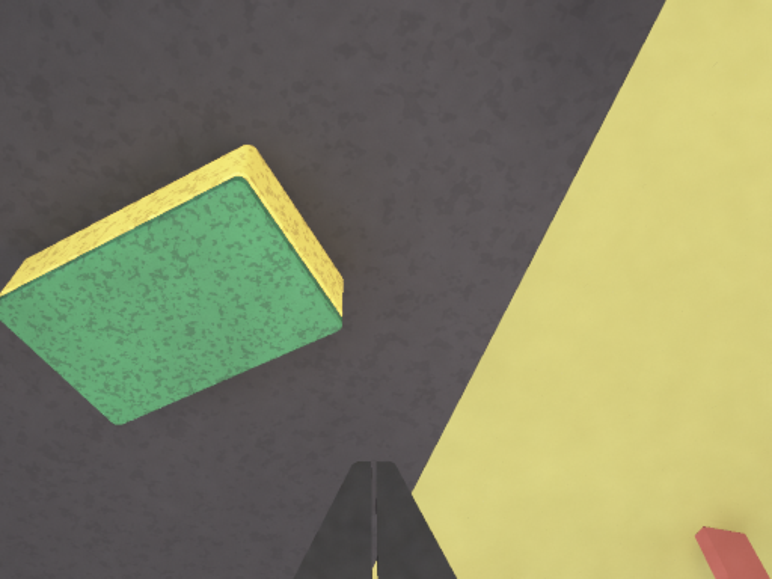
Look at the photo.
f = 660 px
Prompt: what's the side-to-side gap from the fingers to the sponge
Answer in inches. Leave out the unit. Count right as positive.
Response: -2.8

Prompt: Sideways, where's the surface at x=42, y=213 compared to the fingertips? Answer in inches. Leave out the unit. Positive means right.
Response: -5.1

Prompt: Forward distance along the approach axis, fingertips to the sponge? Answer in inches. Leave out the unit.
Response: 5.0

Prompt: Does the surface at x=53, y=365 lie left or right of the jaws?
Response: left

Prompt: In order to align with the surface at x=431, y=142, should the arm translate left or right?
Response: right

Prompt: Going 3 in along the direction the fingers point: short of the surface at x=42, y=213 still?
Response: Yes

